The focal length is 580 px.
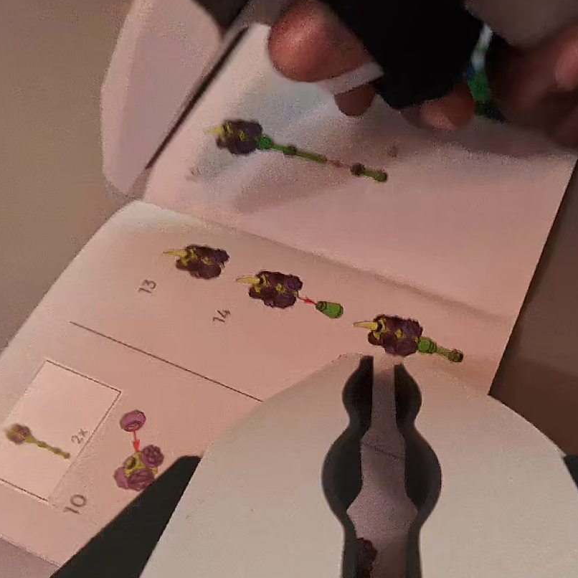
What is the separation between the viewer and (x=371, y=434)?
14.8 cm

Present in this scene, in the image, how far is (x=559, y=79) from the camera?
0.448ft

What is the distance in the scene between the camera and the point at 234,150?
196mm

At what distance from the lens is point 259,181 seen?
18.9 cm

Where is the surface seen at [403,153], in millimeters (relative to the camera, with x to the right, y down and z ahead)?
(36, -38, 179)

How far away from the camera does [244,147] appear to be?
7.69 inches

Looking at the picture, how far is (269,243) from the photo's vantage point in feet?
0.59

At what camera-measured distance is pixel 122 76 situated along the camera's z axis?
0.14m

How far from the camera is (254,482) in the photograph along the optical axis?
8.8cm

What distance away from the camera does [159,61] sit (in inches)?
5.18
